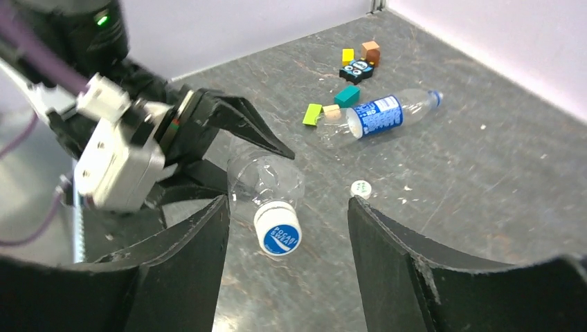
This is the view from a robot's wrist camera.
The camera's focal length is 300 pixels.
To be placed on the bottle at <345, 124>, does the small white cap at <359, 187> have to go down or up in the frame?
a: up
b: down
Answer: a
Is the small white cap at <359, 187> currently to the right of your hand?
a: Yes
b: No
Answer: a
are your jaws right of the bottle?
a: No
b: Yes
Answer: a
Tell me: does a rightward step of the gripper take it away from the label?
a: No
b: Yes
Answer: a
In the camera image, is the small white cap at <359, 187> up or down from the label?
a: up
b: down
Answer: b
